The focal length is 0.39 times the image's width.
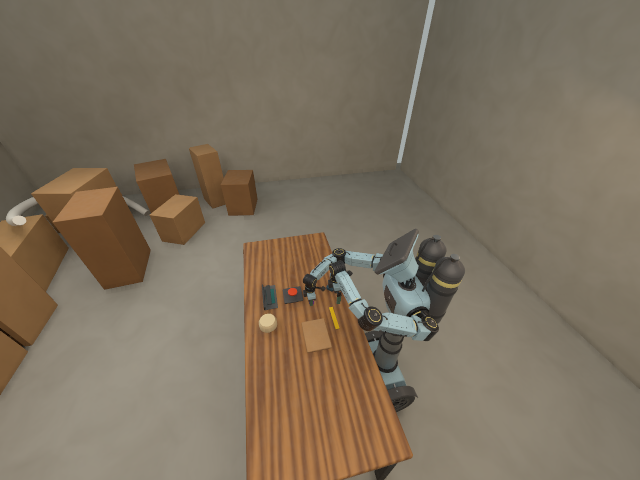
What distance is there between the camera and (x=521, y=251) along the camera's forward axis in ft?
10.361

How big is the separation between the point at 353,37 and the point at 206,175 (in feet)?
10.035

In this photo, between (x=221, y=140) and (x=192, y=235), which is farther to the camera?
(x=221, y=140)

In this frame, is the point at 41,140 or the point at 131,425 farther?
the point at 41,140

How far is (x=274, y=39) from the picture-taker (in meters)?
3.826

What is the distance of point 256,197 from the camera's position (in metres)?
4.521

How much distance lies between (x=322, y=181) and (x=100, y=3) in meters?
3.769

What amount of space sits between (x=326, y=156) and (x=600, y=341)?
4.437 metres

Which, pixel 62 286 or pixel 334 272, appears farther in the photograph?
pixel 62 286

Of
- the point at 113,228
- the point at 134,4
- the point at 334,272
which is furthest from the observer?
the point at 134,4

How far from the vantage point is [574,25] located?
92.82 inches

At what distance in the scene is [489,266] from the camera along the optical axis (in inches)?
133.73

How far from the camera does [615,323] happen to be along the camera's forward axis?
2362 mm

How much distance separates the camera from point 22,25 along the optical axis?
10.493ft

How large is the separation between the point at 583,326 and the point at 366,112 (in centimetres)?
419.2

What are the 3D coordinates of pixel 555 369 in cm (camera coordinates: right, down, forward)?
(211.5, 116.3, 238.6)

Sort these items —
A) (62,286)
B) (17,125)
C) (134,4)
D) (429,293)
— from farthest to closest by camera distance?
(17,125) > (134,4) > (62,286) > (429,293)

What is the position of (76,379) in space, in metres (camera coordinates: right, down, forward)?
(-2.092, 1.199, 2.282)

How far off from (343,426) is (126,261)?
282.4cm

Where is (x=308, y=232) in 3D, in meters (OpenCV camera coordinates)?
(-0.169, -0.111, 3.914)

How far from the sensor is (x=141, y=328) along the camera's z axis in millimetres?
2667

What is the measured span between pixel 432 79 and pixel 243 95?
3028mm

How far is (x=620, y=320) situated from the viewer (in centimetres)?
232.4
